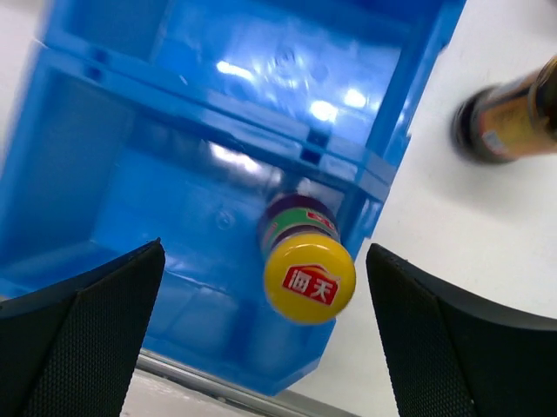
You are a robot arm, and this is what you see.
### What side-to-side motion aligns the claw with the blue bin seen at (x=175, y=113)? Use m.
Best guess: 0.054 metres to the left.

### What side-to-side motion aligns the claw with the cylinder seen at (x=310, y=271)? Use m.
Best guess: 0.017 metres to the right.

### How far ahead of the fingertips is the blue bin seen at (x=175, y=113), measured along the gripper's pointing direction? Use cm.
8.8 centimetres forward.

